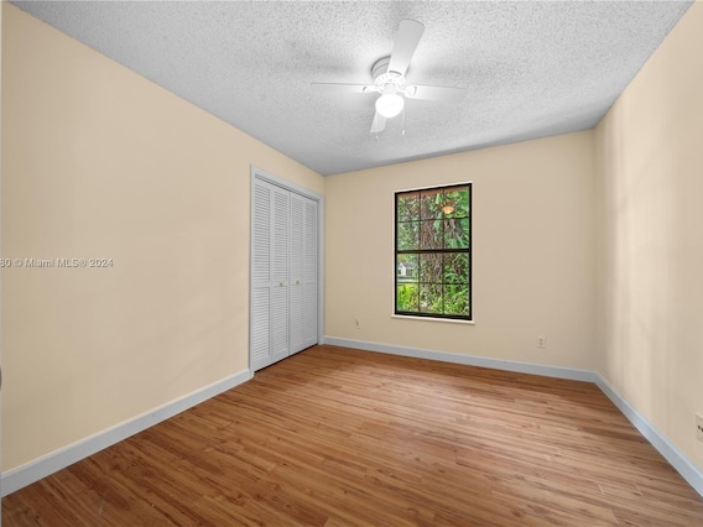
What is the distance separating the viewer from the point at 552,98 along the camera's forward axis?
7.87 ft

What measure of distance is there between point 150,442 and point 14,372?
87cm

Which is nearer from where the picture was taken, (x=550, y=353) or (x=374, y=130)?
(x=374, y=130)

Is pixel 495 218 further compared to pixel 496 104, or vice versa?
pixel 495 218

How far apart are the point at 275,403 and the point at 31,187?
85.6 inches

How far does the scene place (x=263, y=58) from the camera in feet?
6.38

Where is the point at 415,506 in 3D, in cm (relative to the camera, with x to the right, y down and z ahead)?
(32, 122, 145)

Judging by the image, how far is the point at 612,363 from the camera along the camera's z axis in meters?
2.59

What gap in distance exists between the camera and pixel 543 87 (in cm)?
225

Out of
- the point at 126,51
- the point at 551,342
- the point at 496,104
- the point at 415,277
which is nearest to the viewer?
the point at 126,51

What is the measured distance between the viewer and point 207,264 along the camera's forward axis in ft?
8.57

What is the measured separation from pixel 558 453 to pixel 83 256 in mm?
3251

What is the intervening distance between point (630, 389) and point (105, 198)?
4.05m

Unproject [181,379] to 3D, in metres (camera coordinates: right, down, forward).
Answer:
(-1.40, 0.95, 2.37)

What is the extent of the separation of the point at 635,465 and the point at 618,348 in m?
1.05

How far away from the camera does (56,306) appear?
169 cm

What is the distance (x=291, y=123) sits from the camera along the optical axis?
281 cm

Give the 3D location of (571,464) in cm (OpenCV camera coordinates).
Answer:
(132, 120, 175)

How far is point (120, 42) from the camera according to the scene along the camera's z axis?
1.81 m

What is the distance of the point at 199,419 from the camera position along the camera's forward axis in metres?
2.24

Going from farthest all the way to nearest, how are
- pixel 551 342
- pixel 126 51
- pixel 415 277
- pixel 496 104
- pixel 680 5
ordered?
pixel 415 277 → pixel 551 342 → pixel 496 104 → pixel 126 51 → pixel 680 5

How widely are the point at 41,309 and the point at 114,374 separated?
601 millimetres
